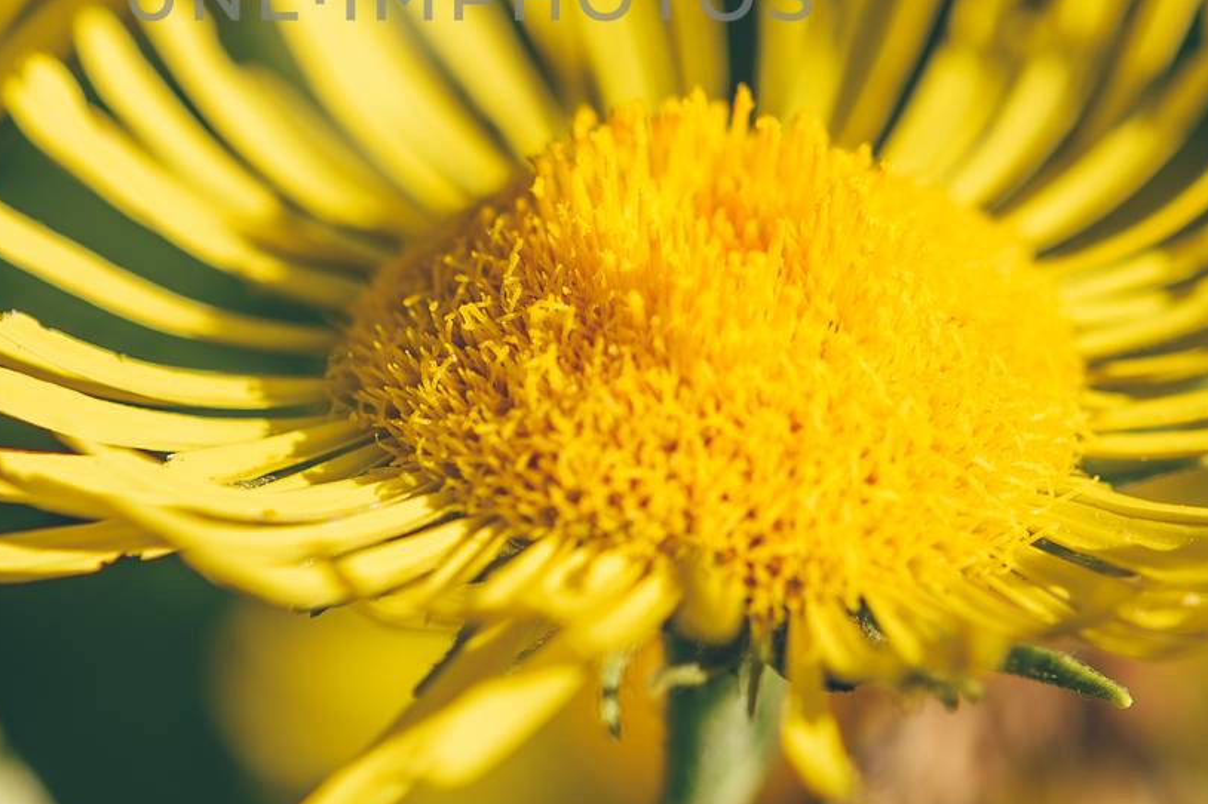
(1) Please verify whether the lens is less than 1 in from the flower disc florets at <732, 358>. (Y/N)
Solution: N
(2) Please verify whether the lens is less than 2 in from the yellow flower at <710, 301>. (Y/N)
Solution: N
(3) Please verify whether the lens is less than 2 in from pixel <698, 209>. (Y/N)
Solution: N
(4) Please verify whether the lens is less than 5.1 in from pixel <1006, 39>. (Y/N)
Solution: Y
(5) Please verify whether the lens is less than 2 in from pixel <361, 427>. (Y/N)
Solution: N
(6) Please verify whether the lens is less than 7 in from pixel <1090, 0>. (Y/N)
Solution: Y
